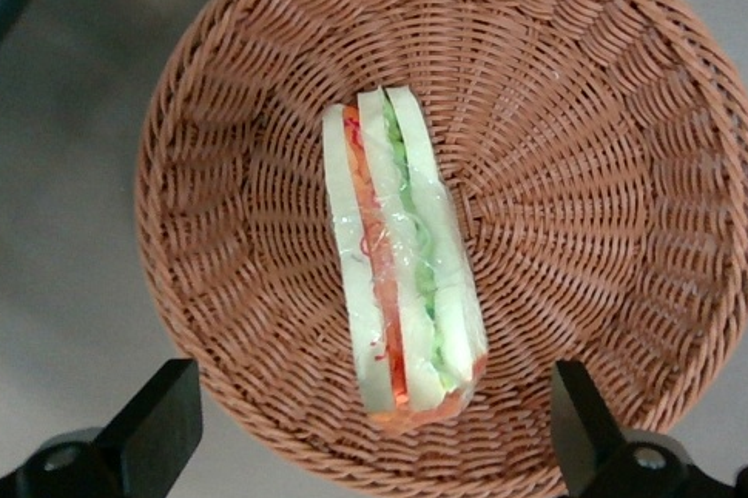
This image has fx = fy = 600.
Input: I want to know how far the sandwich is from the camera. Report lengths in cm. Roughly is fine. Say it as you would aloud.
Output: Twenty-four centimetres.
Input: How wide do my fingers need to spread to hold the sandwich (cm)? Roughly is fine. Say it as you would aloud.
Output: Five centimetres.
